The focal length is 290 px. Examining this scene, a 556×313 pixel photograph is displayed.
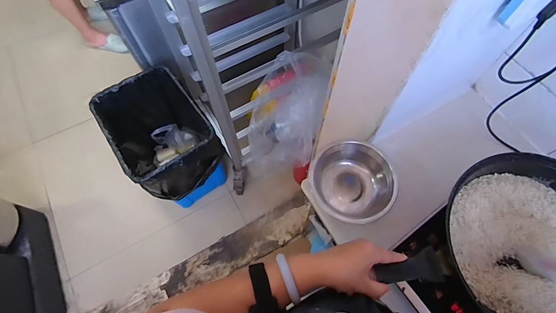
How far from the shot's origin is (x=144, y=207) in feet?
4.743

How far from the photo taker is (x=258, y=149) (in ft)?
3.878

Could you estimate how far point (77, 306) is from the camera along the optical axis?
1.367 metres

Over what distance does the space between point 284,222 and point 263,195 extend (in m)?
0.175

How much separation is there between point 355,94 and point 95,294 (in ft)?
4.842

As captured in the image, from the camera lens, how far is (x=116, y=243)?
1.429 m

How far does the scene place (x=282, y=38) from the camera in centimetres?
150.4

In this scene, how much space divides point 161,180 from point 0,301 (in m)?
0.712

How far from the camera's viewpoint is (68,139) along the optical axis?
177.9 cm

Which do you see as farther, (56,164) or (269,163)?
(56,164)

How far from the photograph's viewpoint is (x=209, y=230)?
1497 mm

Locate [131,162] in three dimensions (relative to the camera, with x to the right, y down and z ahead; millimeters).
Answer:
(-533, 20, 1082)

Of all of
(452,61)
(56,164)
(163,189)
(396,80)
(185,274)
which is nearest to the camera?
(396,80)

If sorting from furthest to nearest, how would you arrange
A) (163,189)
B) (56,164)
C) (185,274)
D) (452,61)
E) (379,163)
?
(56,164) → (185,274) → (163,189) → (452,61) → (379,163)

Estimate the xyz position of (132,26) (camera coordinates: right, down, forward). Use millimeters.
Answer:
(-555, -497, 1132)

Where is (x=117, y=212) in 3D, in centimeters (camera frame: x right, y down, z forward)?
(-77.6, 27.4, 144.3)

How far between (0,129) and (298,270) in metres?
2.147

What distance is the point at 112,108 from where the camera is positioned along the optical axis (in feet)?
4.048

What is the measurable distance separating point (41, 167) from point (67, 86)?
51.0 centimetres

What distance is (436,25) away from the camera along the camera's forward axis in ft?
1.242

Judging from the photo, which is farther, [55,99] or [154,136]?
[55,99]

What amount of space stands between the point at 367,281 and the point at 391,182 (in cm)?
27.1

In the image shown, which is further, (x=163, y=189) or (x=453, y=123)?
(x=163, y=189)
